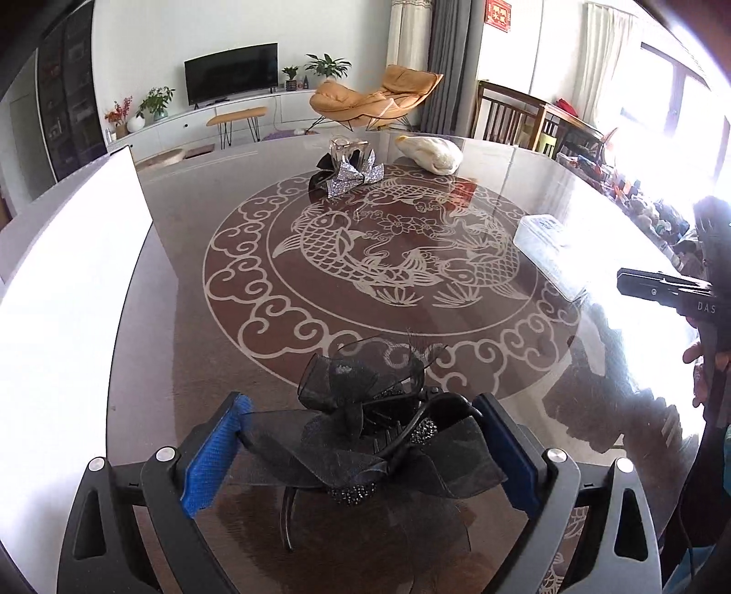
Q: Report the depth value at the surface at (368, 193). Use centimeters.
A: 28.8 centimeters
Q: Report the depth value at the surface at (573, 177). Use centimeters.
A: 51.5 centimeters
Q: Report the depth value at the surface at (411, 87). Use centimeters.
A: 153.9 centimeters
Q: Report the depth value at the surface at (209, 268). Use centimeters.
A: 20.2 centimeters
Q: Report the depth value at the surface at (563, 297). Use centimeters.
A: 20.5 centimeters
